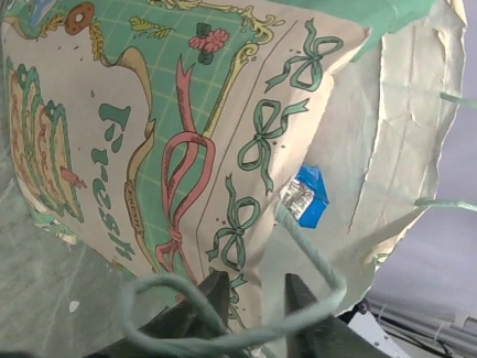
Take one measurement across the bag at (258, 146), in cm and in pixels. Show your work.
Real span ~ 26.6 cm
Edges: (11, 138), (437, 153)
Span in the image = sqrt((437 - 11)**2 + (153 - 138)**2) = 426 px
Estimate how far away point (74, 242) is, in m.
0.354
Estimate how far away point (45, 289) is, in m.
0.345
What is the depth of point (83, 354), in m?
0.390
